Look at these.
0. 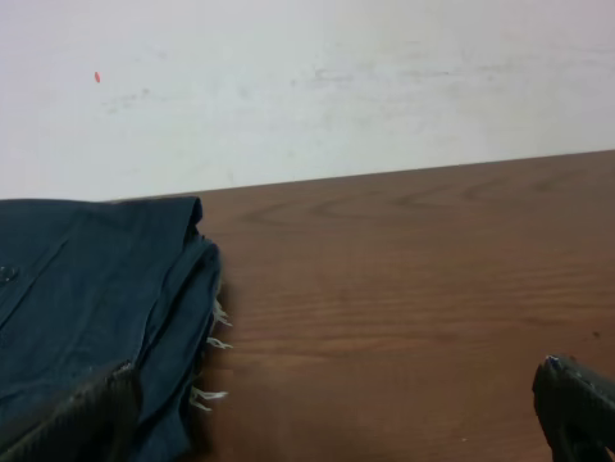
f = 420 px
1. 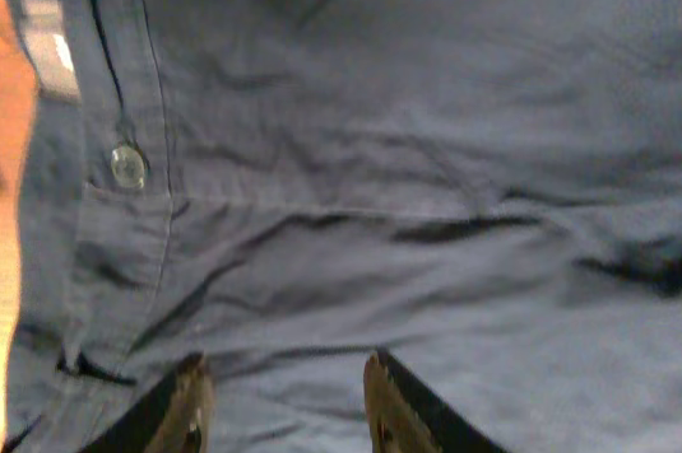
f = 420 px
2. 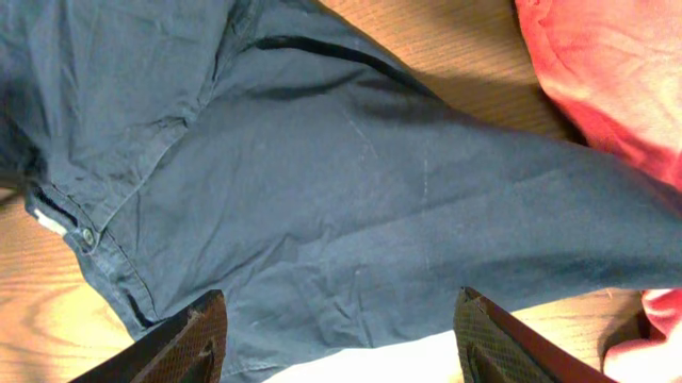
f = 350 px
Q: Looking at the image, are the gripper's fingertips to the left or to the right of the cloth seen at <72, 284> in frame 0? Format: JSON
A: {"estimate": "right"}
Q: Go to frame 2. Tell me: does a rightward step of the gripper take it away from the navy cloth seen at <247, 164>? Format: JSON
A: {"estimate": true}
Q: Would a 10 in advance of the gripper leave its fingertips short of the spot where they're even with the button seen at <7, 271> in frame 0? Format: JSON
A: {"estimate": false}
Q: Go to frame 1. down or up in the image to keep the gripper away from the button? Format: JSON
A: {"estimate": "down"}
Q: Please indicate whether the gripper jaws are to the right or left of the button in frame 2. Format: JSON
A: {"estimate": "right"}
